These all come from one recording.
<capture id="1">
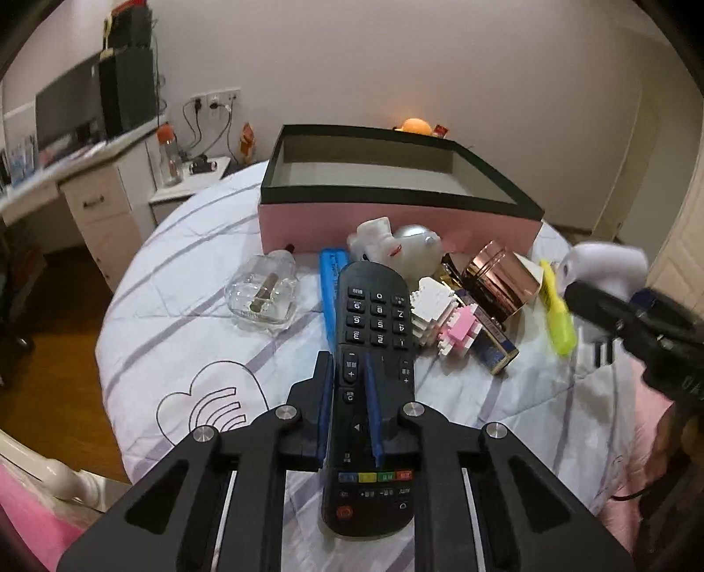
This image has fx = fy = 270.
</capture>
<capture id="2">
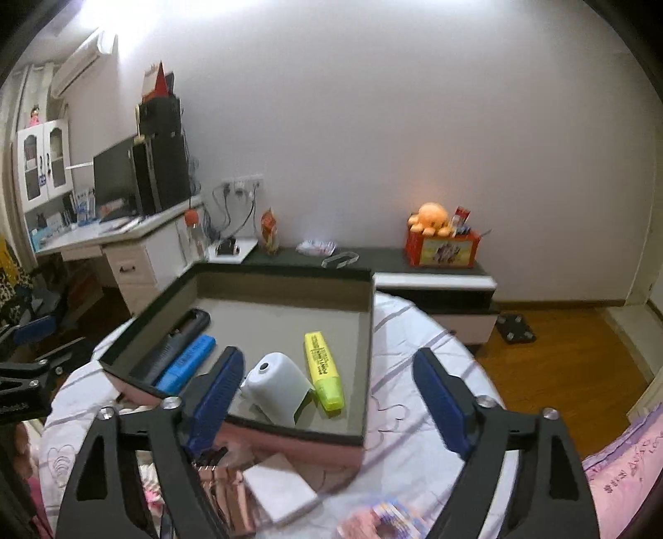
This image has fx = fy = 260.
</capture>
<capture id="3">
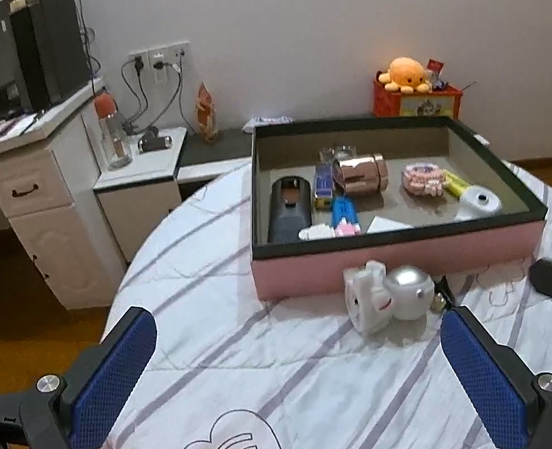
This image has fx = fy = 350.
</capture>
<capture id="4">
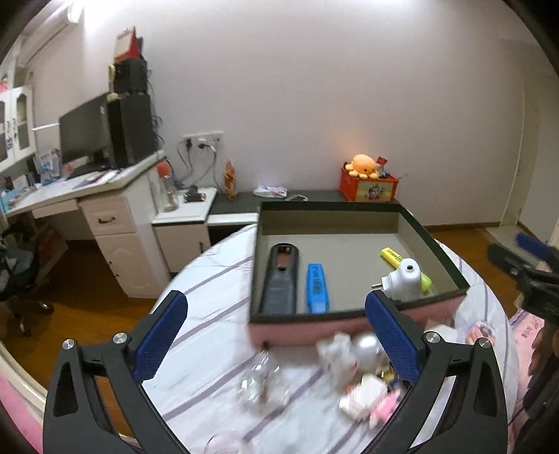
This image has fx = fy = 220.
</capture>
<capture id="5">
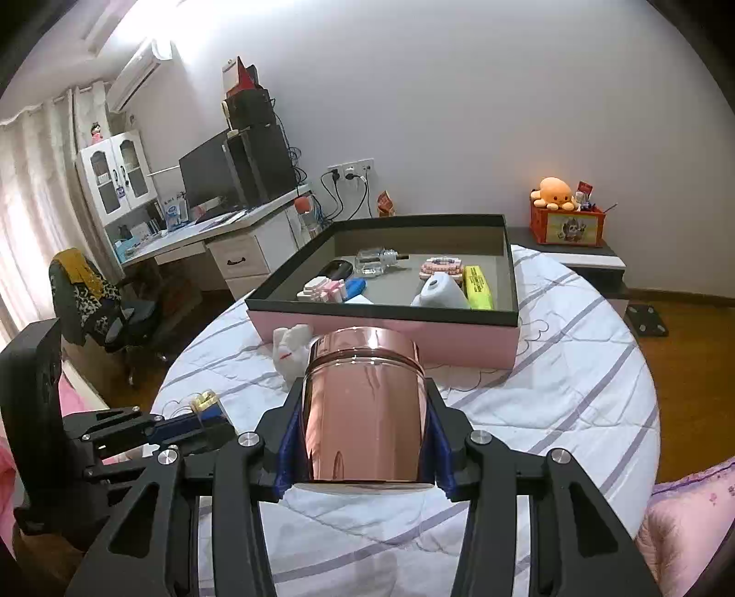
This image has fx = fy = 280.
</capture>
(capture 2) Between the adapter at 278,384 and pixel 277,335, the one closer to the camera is the adapter at 278,384.
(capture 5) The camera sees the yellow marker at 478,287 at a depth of 28.2 centimeters.
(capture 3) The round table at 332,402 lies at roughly 20.3 centimeters from the camera.
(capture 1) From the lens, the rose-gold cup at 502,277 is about 17.0 centimeters away.
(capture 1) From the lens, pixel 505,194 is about 27.3 centimeters away.
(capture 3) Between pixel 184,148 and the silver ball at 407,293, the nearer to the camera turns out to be the silver ball at 407,293.
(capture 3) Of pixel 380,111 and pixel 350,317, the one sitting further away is pixel 380,111.
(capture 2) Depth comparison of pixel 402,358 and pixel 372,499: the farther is pixel 402,358.
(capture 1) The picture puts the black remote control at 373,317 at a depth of 13.8 centimeters.
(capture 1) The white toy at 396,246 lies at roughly 17.1 centimeters from the camera.
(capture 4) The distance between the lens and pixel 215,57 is 86.0 centimeters.
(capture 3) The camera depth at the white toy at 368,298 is 22.5 centimeters.
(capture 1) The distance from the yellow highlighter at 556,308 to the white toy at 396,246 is 14.9 centimeters.
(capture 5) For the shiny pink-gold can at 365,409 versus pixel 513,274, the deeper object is pixel 513,274.
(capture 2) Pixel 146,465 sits 14.2 centimeters from the camera.
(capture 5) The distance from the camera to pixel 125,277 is 157.3 centimeters.
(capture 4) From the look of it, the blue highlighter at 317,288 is 25.4 centimeters from the camera.
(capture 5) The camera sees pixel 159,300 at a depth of 157.3 centimeters.
